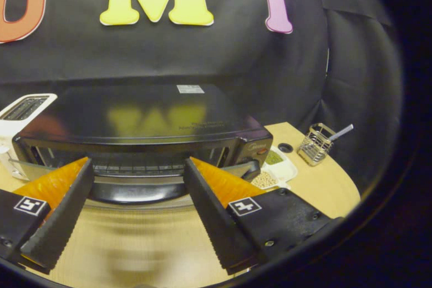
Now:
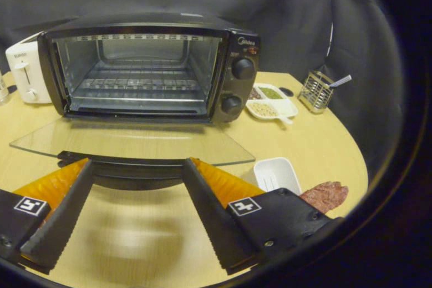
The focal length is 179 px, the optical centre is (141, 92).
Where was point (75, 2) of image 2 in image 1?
[58, 59]
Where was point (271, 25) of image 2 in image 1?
[270, 72]
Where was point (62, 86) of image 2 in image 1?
hidden
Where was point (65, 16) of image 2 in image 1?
[48, 75]
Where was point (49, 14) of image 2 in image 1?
[31, 71]
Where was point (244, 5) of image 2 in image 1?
[243, 55]
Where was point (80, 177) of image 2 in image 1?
on the gripper
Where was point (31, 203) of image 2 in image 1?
on the gripper
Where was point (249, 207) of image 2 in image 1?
on the gripper
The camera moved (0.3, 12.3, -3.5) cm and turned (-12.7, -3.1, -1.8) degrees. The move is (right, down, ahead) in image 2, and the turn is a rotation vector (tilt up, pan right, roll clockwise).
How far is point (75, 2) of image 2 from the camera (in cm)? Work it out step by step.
Match in image 1: (58, 59)
Lens distortion: too large to triangulate
Depth ≈ 51.0 cm
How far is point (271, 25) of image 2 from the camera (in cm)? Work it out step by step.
Match in image 1: (270, 72)
Lens distortion: too large to triangulate
Depth ≈ 52.3 cm
